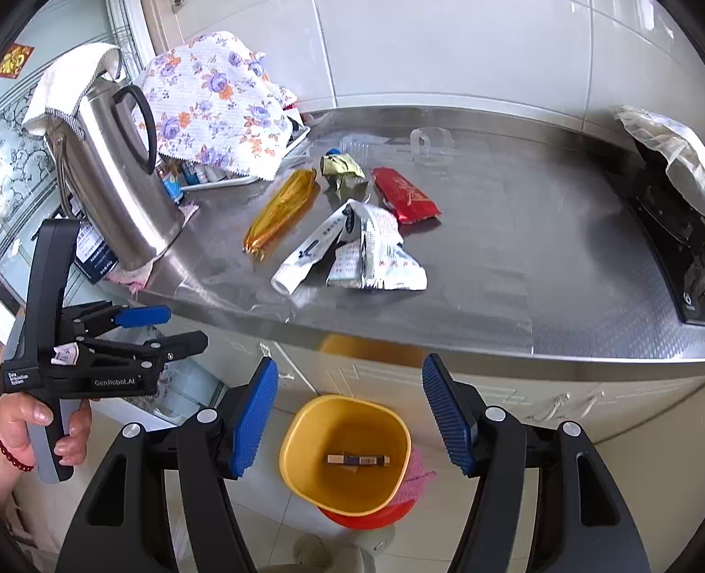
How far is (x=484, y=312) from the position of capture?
0.753 feet

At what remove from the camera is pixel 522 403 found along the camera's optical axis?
31.1cm

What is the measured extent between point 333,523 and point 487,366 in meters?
0.848

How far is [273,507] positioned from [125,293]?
2.789 ft

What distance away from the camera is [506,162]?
0.398 metres

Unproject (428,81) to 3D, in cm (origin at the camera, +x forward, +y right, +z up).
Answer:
(45.5, 15.9, 42.9)

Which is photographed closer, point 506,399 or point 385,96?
point 506,399

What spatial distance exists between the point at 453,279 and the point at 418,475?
0.555 m

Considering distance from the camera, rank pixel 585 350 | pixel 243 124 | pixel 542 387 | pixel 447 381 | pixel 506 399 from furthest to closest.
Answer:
pixel 243 124, pixel 506 399, pixel 542 387, pixel 585 350, pixel 447 381

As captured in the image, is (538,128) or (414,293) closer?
(414,293)

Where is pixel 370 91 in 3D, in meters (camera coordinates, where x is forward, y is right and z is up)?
(0.507, 0.040, 0.430)

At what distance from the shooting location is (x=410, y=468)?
567 millimetres

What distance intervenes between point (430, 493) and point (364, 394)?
0.585 m

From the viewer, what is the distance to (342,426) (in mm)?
595

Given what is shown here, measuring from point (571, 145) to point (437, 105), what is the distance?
32.4 cm

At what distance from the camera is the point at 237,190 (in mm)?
456

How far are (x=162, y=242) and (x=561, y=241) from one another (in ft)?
1.878

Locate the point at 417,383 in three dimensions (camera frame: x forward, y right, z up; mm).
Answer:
(332, 82, -122)

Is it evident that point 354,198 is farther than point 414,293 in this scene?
Yes

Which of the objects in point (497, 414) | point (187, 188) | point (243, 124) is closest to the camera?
point (497, 414)

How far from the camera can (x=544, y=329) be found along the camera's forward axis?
0.207 metres

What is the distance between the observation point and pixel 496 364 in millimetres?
217

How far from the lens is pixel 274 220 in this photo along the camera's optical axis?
0.350 m
